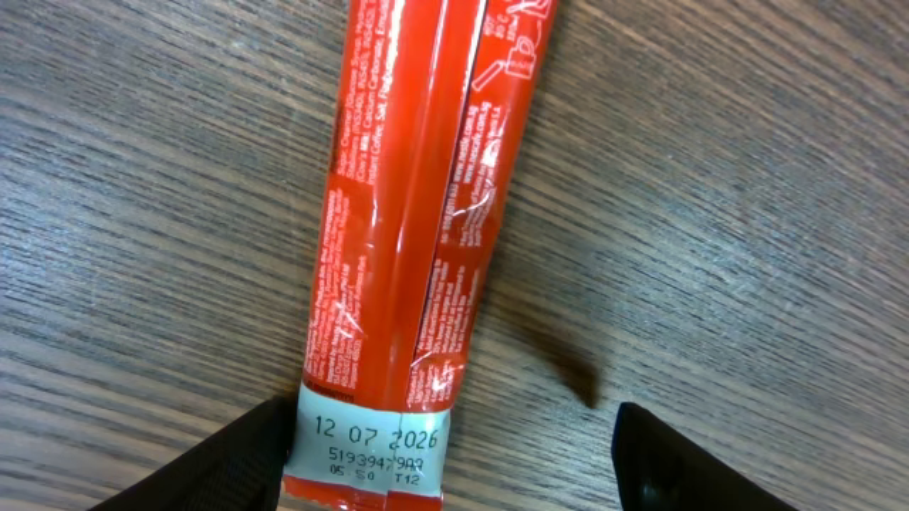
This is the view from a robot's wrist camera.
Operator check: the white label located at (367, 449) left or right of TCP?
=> left
